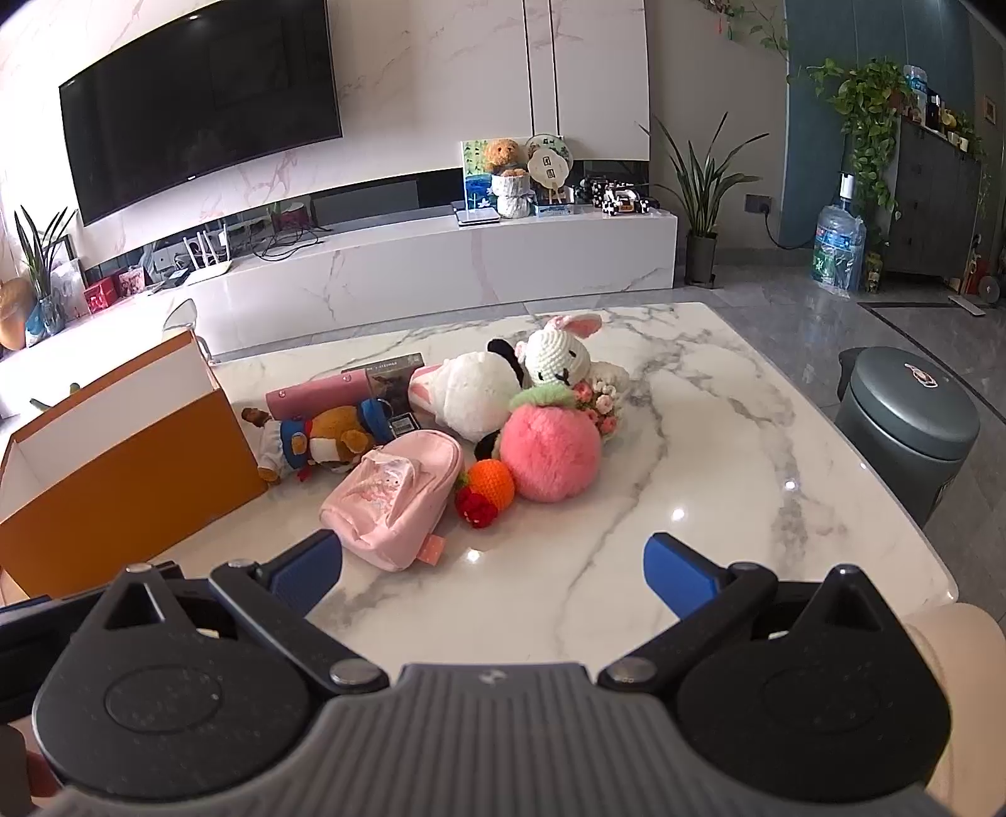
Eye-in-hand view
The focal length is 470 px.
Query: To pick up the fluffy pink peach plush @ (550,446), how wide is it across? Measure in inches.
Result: Around 3.2 in across.
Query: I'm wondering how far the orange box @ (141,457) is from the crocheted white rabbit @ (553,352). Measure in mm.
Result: ~366 mm
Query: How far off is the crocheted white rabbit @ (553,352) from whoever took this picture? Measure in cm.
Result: That's 39.6 cm.
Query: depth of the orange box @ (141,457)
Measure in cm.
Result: The orange box @ (141,457) sits about 31.3 cm away.
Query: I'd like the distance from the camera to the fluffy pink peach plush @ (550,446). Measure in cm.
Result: Somewhere near 35.8 cm.
